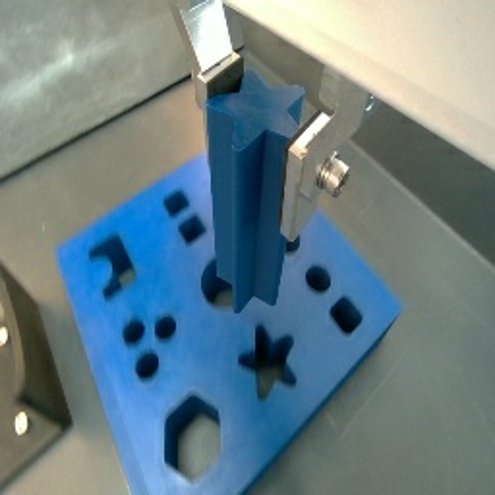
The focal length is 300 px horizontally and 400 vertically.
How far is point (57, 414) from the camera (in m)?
0.245
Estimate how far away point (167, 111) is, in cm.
45.7
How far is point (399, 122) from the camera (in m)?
0.358
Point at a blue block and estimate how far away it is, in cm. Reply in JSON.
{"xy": [144, 287], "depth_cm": 26.6}
